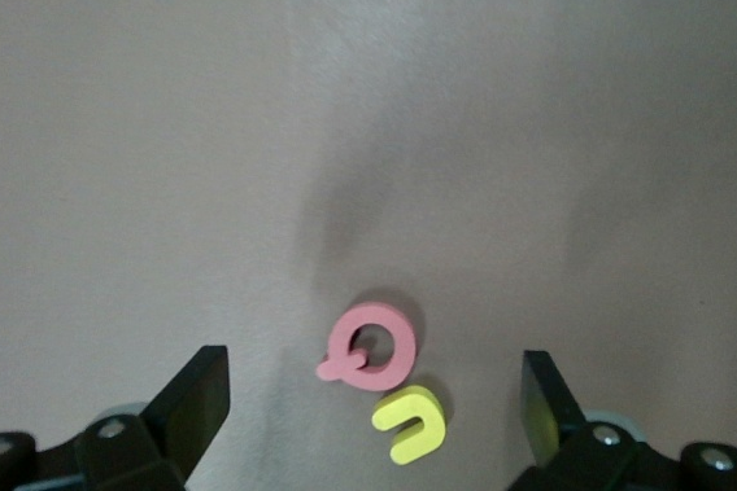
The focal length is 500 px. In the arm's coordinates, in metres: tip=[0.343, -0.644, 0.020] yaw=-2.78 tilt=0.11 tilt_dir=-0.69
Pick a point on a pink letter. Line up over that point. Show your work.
Pink letter: at (344, 364)
Where the gripper would land: (384, 349)
Gap right in the picture ≈ -0.014 m
Gap up in the picture ≈ -0.003 m
Picture right, in the arm's axes = (cos(yaw), sin(yaw)) = (cos(-2.78), sin(-2.78)) = (-0.935, -0.354)
Picture up, in the arm's axes = (-sin(yaw), cos(yaw)) = (0.354, -0.935)
Move = gap right * picture right + gap up * picture up = -0.014 * (-0.935, -0.354) + (-0.003) * (0.354, -0.935) = (0.012, 0.008) m
Goal = tip + move = (0.343, -0.644) + (0.012, 0.008) = (0.355, -0.636) m
Length of the move = sqrt(0.012^2 + 0.008^2) = 0.014 m
Lined up before moving (within 0.02 m)? 0.014 < 0.02, so yes
